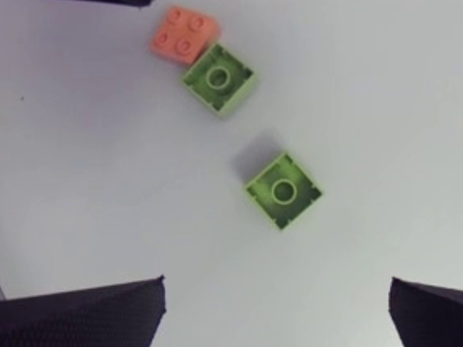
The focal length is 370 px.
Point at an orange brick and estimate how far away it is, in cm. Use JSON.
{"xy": [190, 31], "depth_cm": 19.7}
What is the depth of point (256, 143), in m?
0.217
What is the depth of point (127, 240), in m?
0.220
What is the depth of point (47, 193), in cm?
22.1
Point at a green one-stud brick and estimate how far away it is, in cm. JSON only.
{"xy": [284, 190], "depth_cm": 20.1}
